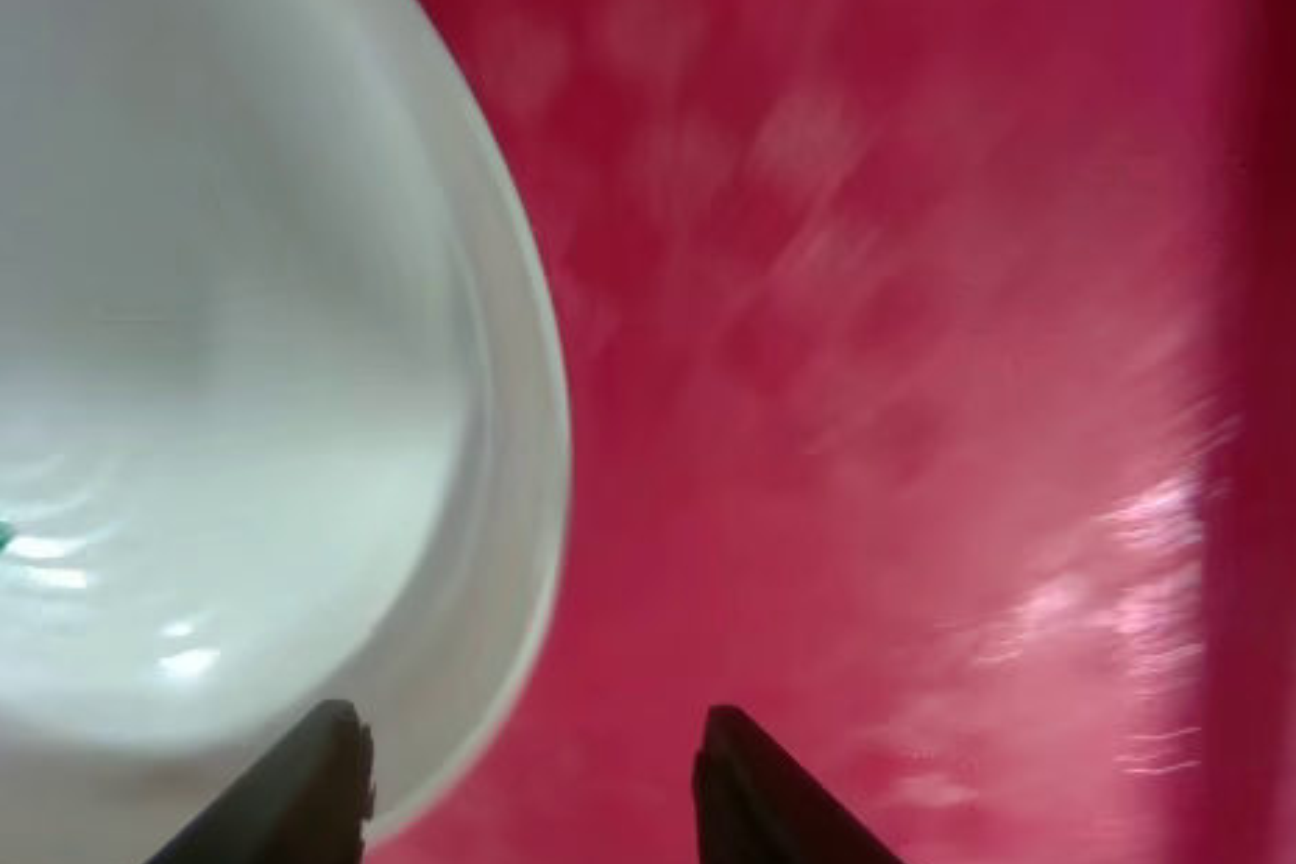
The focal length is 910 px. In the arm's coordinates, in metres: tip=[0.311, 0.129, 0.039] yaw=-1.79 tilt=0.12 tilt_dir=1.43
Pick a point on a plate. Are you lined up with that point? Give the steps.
Plate: pixel (62, 394)
Where the gripper would land: (562, 509)
Error right in the image ≈ -0.079 m
Error up in the image ≈ 0.015 m
Image right, in the arm's axes = (cos(yaw), sin(yaw)) = (cos(-1.79), sin(-1.79)) = (-0.217, -0.976)
Image up, in the arm's axes = (-sin(yaw), cos(yaw)) = (0.976, -0.217)
Move = error right × image right + error up × image up = -0.079 × (-0.217, -0.976) + 0.015 × (0.976, -0.217) = (0.032, 0.074) m
New position = tip + move = (0.311, 0.129) + (0.032, 0.074) = (0.343, 0.203) m
Length of the move = √(0.032² + 0.074²) = 0.081 m
Lined up (within 0.02 m)? 0.081 ≥ 0.02, so no
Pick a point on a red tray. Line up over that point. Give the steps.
Red tray: pixel (896, 338)
Where the gripper would land: (562, 509)
Error right in the image ≈ 0.046 m
Error up in the image ≈ 0.029 m
Image right, in the arm's axes = (cos(yaw), sin(yaw)) = (cos(-1.79), sin(-1.79)) = (-0.217, -0.976)
Image up, in the arm's axes = (-sin(yaw), cos(yaw)) = (0.976, -0.217)
Move = error right × image right + error up × image up = 0.046 × (-0.217, -0.976) + 0.029 × (0.976, -0.217) = (0.018, -0.051) m
New position = tip + move = (0.311, 0.129) + (0.018, -0.051) = (0.329, 0.078) m
Length of the move = √(0.018² + (-0.051)²) = 0.054 m
Already lined up (within 0.02 m)? 0.054 ≥ 0.02, so no
